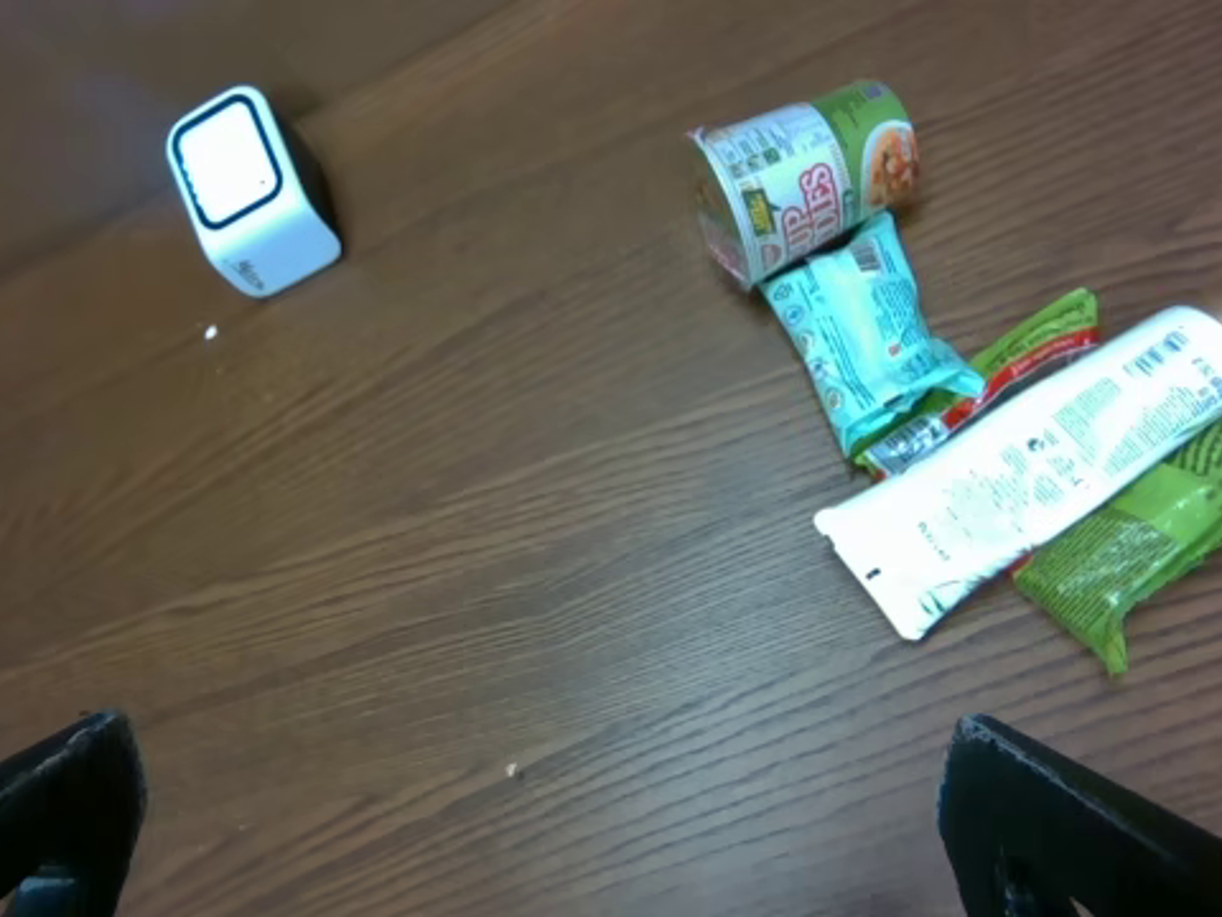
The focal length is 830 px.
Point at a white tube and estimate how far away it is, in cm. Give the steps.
Pixel: (933, 531)
Opposite edges: (1011, 403), (1091, 511)
Apparent span = sqrt((1091 - 1011)**2 + (511 - 403)**2) = 134 px
Real span ~ 5.8 cm
Depth = focal length * real span / apparent span = 830 * 5.8 / 134 = 35.9 cm
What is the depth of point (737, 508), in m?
0.468
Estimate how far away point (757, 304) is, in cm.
49.9
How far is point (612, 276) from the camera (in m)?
0.541
